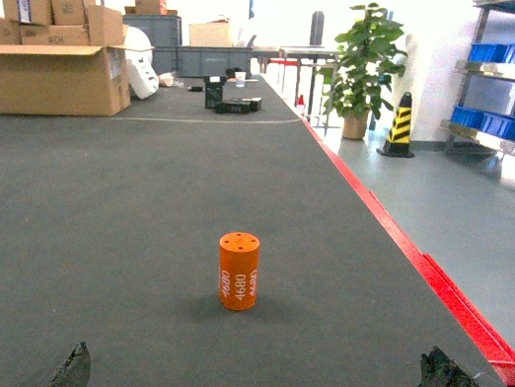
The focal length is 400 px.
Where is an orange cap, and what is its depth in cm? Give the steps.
Position in the image: (240, 270)
Opposite edges: (239, 232), (239, 310)
Size in the image = 310 - 232 = 78 px
Real size: about 8.9 cm
Depth = focal length * real size / size in the image = 400 * 8.9 / 78 = 45.6 cm
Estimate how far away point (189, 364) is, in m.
0.38
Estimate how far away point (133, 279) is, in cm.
51.3
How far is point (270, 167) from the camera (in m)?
0.96
